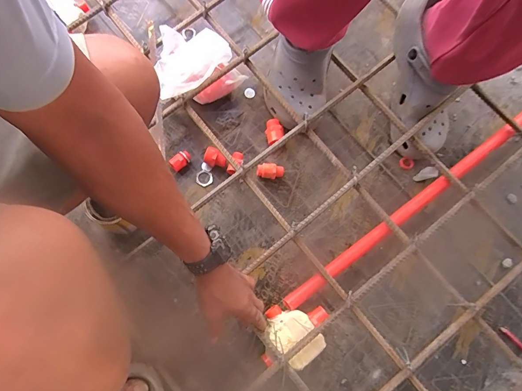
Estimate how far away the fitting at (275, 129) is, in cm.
69.1
